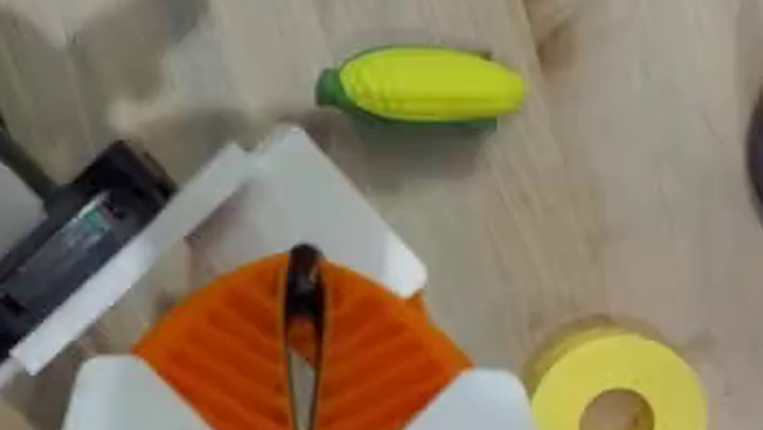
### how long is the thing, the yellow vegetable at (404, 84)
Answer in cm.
8.9cm

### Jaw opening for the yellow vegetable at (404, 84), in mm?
31mm

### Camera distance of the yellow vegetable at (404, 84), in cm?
33.7cm

